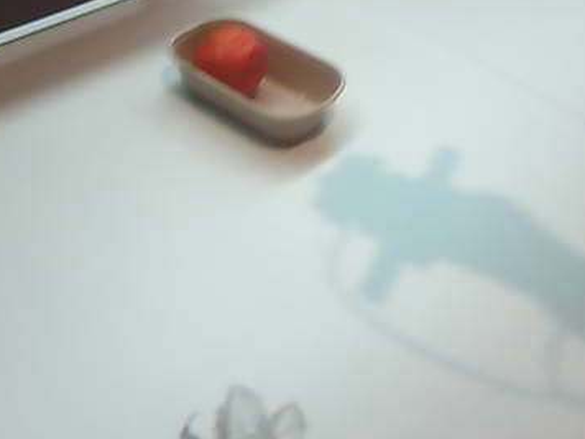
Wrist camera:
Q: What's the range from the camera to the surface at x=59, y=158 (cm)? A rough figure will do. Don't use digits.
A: sixty-eight centimetres
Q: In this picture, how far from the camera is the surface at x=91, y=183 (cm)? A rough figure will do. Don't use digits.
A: sixty-seven centimetres
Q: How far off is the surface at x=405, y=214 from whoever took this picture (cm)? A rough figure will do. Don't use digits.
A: sixty-seven centimetres
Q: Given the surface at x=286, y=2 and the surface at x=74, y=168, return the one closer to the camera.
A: the surface at x=74, y=168
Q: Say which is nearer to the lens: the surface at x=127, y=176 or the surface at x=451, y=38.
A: the surface at x=127, y=176
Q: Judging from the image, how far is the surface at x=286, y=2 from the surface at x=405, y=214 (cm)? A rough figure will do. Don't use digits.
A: thirty-six centimetres
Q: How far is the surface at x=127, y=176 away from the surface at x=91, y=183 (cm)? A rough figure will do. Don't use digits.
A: three centimetres
